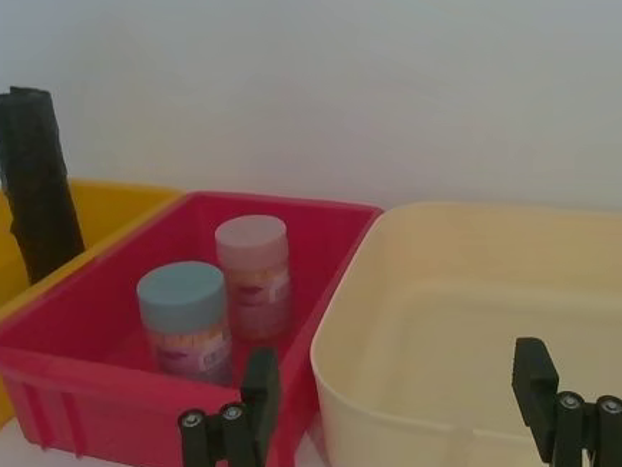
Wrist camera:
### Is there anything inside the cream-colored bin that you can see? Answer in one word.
No

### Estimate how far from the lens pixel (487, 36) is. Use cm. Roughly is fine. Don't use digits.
forty-four centimetres

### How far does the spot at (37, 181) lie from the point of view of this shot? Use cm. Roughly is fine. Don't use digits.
forty-six centimetres

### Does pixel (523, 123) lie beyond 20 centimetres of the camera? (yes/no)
yes

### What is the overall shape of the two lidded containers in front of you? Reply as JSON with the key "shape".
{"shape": "cylindrical"}

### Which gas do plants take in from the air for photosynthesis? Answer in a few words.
Carbon dioxide

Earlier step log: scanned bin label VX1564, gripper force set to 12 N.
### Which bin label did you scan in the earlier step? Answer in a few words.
Bin label VX1564

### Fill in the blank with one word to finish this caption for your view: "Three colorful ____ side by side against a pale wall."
Bins

